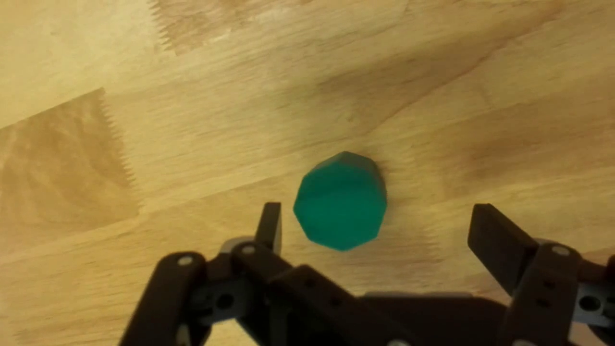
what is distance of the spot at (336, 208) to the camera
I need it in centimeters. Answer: roughly 14.7 cm
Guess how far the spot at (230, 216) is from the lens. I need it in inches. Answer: roughly 7.9 in
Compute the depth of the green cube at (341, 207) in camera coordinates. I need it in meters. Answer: roughly 0.146 m
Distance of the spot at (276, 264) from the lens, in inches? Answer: roughly 4.2 in
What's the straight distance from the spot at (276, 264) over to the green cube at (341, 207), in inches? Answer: roughly 1.9 in
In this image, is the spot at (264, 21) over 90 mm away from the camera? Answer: yes
